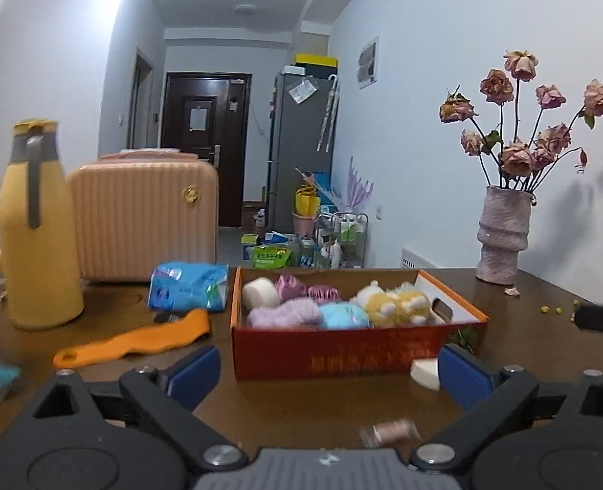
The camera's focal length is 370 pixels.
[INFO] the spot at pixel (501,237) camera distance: 78 centimeters
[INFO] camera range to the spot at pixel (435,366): 41 centimeters
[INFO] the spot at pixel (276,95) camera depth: 310 centimeters
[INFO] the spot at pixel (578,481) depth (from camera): 4 centimeters
